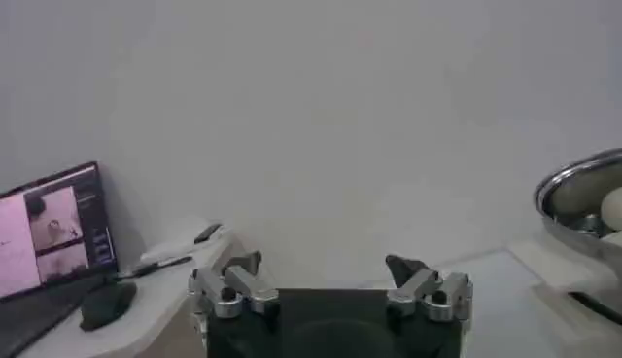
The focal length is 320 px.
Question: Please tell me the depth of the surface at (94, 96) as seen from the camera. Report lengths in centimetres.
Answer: 70.2 centimetres

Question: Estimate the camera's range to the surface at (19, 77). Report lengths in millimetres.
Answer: 716 millimetres

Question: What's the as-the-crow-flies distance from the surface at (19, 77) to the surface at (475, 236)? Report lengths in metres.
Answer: 1.051 metres

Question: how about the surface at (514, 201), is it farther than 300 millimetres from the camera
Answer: yes

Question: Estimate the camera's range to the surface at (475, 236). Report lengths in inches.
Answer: 25.7 inches

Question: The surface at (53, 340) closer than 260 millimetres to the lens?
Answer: no

